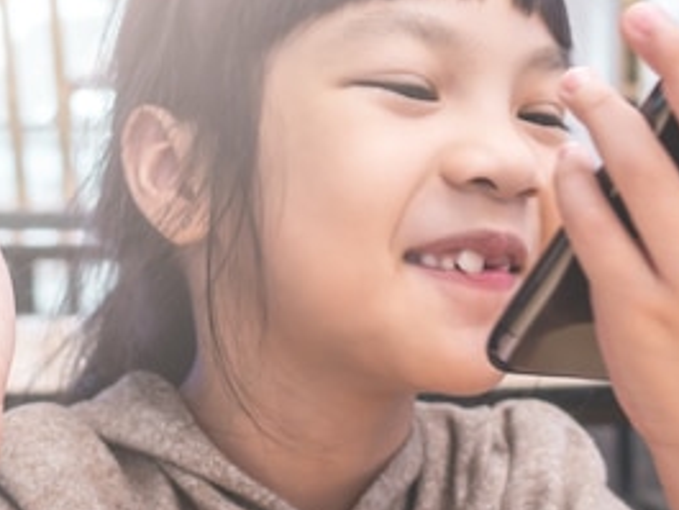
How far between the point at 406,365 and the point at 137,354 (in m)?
0.27

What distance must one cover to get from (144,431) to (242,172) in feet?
0.53

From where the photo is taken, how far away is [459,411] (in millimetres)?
821

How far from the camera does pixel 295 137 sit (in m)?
0.62

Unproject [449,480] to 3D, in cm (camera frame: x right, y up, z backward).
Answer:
(7, -14, -76)

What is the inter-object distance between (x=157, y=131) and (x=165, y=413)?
6.5 inches

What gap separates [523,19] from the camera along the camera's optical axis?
2.11 ft

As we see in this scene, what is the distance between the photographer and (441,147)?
1.93 ft

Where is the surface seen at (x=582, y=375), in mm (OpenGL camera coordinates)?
(111, -55, -547)

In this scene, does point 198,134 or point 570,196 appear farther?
point 198,134

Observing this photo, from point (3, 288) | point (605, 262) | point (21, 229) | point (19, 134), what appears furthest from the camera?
point (19, 134)

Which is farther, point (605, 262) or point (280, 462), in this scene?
point (280, 462)

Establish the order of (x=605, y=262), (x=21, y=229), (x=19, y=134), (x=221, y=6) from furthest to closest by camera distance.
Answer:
(x=19, y=134)
(x=21, y=229)
(x=221, y=6)
(x=605, y=262)

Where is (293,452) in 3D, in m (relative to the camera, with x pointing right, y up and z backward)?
(-0.03, -0.12, -0.73)

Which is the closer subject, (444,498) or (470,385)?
(470,385)

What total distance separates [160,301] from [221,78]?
19 centimetres

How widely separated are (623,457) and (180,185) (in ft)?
8.01

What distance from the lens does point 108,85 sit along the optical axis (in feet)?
2.55

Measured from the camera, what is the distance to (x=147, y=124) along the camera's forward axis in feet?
2.36

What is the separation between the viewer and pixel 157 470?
70 centimetres

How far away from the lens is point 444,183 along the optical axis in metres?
0.59

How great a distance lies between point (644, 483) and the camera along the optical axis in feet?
11.4

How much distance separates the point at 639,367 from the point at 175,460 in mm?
322
